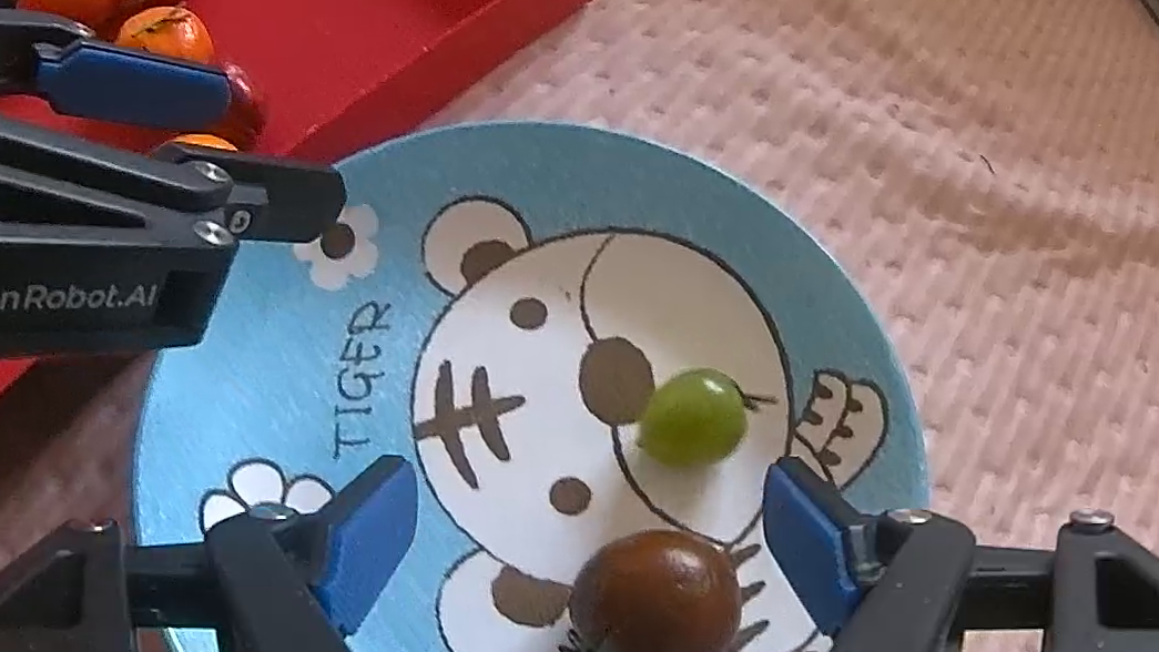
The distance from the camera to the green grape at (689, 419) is 21.0 cm.
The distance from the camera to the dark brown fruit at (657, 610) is 17.5 cm.
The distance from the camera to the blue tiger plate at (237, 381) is 21.2 cm.
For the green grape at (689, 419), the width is 2.7 cm.
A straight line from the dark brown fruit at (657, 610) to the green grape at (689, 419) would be 5.2 cm long.
